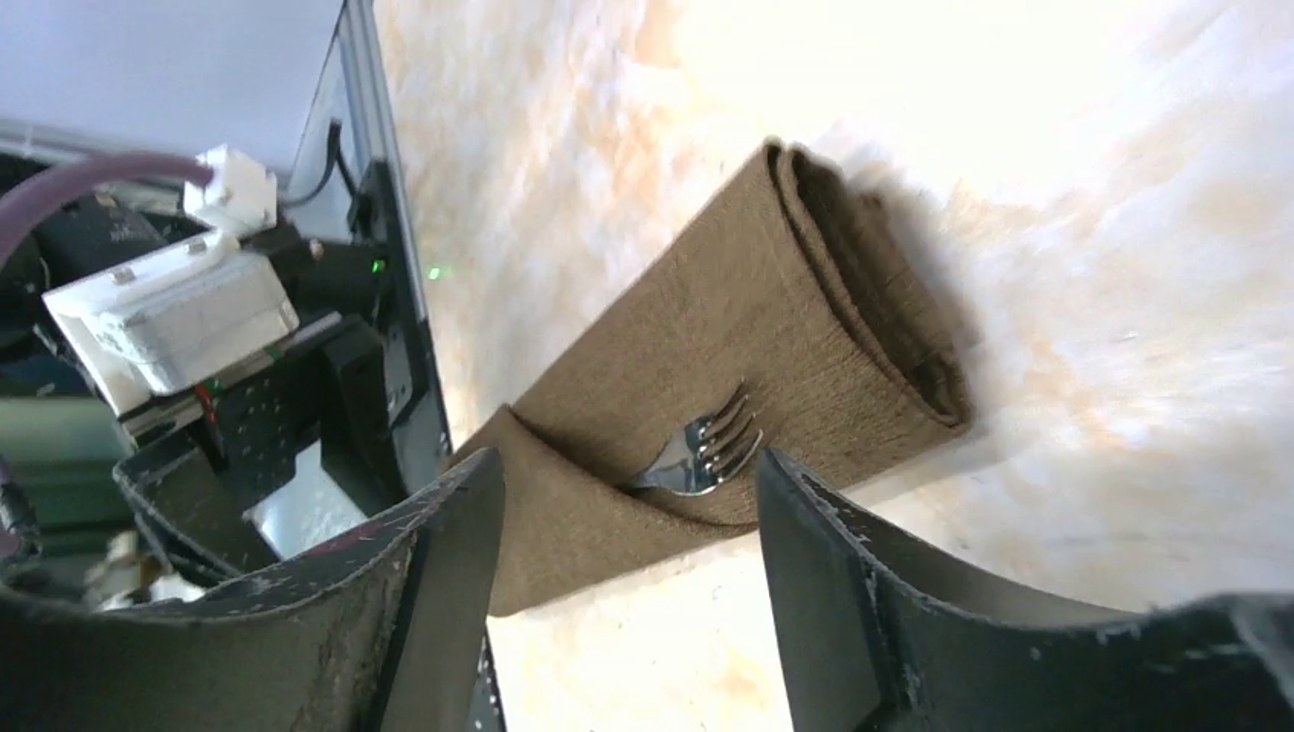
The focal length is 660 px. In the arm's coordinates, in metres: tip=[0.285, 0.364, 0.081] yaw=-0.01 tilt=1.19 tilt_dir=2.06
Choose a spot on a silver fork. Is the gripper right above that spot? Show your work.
Silver fork: at (707, 450)
Spot straight below the gripper: (803, 454)
Gap right in the image ≈ -0.019 m
Gap up in the image ≈ 0.002 m
Image right, in the arm's axes = (cos(yaw), sin(yaw)) = (cos(-0.01), sin(-0.01)) = (1.000, -0.010)
Image up, in the arm's axes = (-sin(yaw), cos(yaw)) = (0.010, 1.000)
Move = gap right × image right + gap up × image up = -0.019 × (1.000, -0.010) + 0.002 × (0.010, 1.000) = (-0.019, 0.002) m
Target = tip + move = (0.285, 0.364) + (-0.019, 0.002) = (0.266, 0.366) m
Distance to move = √((-0.019)² + 0.002²) = 0.019 m
Lined up (within 0.02 m)? 0.019 < 0.02, so yes
